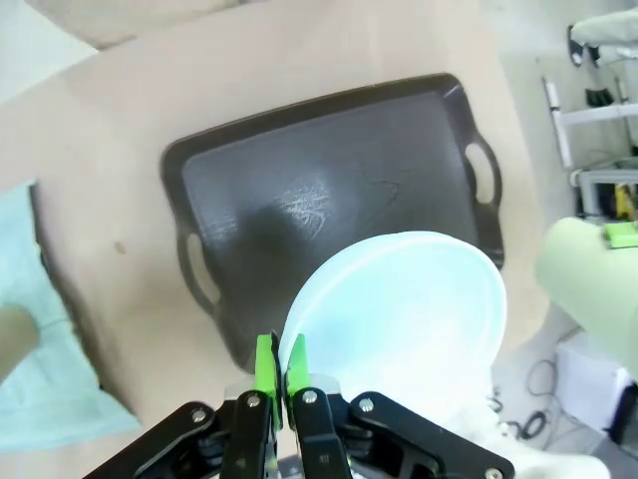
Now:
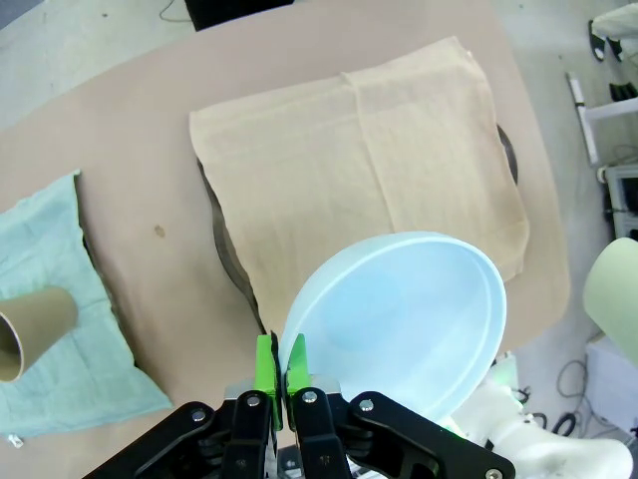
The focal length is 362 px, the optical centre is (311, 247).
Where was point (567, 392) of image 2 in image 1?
[537, 391]
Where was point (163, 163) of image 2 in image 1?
[124, 174]
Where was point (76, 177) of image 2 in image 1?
[31, 187]
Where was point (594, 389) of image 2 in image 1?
[564, 388]
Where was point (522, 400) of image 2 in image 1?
[497, 409]
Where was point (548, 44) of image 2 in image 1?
[526, 47]
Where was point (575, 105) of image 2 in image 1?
[550, 109]
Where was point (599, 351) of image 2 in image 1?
[569, 352]
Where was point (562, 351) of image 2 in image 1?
[531, 352]
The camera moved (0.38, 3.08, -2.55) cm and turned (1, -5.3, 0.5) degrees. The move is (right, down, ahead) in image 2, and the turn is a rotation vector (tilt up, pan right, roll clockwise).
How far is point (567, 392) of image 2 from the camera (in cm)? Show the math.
In image 1: (537, 391)
Lens distortion: too large to triangulate
Estimated depth: about 165.2 cm
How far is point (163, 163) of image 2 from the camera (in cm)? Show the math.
In image 1: (124, 174)
Lens distortion: too large to triangulate
Estimated depth: about 42.6 cm
